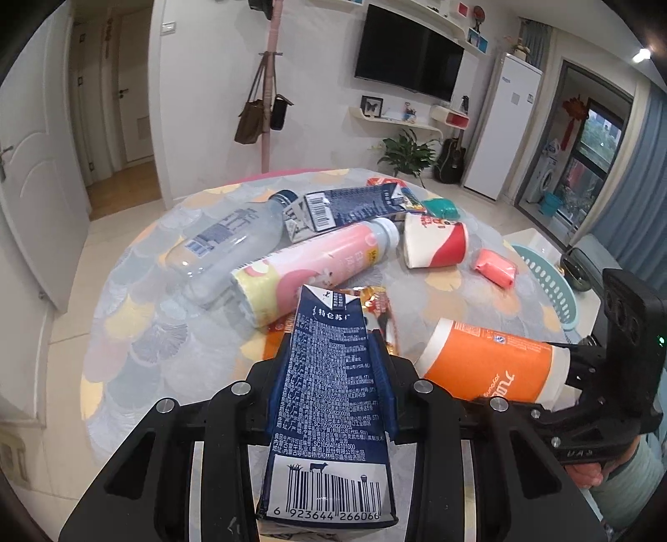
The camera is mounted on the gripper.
What's the distance to the surface at (532, 234) from the camera position (inches)?
roughly 46.5 in
The surface at (427, 76) and the surface at (156, 379): which one is nearer to the camera?
the surface at (156, 379)
Who is nearer to the camera, the surface at (538, 229) or the surface at (269, 220)?
the surface at (269, 220)
How far is the surface at (427, 76) located from the surface at (269, 220) (inches)?
roughly 87.7 in
